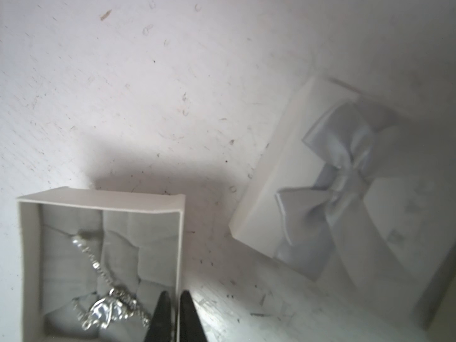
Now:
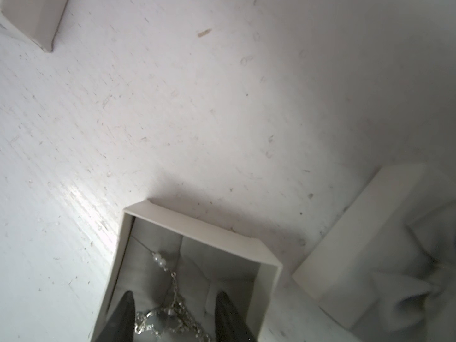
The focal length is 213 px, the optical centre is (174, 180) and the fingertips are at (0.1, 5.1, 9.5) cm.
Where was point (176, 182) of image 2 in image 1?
[108, 160]
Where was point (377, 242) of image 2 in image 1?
[284, 166]
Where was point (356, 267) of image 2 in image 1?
[268, 195]
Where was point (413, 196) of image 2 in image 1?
[308, 112]
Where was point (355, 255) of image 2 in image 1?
[267, 184]
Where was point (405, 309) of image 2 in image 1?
[310, 221]
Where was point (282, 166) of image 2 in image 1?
[200, 120]
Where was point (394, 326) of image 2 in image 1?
[301, 240]
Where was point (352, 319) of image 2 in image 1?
[273, 247]
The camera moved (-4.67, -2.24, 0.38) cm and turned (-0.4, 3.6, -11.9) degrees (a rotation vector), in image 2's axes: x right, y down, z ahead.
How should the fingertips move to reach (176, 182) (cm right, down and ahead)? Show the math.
Same point in image 1: (108, 160)
Lens distortion: small
With the camera's turn undone = (108, 160) rotated by (0.4, -3.6, 11.9) degrees = (99, 143)
Disparity in x = 99 - 176 = -77 px
Pixels from centre = 99 - 174 = -75 px
Depth = (focal length * move right - pixels from centre * move ahead) / disparity = (213 * (-4.67) - (-75) * 0.38) / (-77) = (-994.71 - (-28.5)) / (-77) = -966.21 / (-77) = 12.5 cm
Right of the camera = (x - centre x) * depth / focal length = (176 - 174) * 12.5 / 213 = 0.1 cm
Down from the camera = (y - centre y) * depth / focal length = (182 - 180) * 12.5 / 213 = 0.1 cm
From the fingertips = (right, down, depth) - fingertips = (0.1, 0.1, 12.5) - (0.1, 5.1, 9.5) = (0.0, -5.0, 3.0) cm
Would the fingertips close on that exact spot? no
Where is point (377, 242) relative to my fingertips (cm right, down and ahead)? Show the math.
Same point in image 1: (284, 166)
Lens distortion: small
With the camera's turn undone = (284, 166) rotated by (0.4, -3.6, 11.9) degrees = (268, 186)
Disparity in x = 268 - 377 = -109 px
Pixels from centre = 268 - 174 = 94 px
Depth = (focal length * move right - pixels from centre * move ahead) / disparity = (213 * (-4.67) - 94 * 0.38) / (-109) = (-994.71 - 35.72) / (-109) = -1030.43 / (-109) = 9.5 cm
Right of the camera ~ 9.0 cm
Down from the camera ~ 2.6 cm
From the fingertips = (right, down, depth) - fingertips = (9.0, 2.6, 9.5) - (0.1, 5.1, 9.5) = (8.9, -2.5, 0.0) cm
Would the fingertips close on that exact spot? no
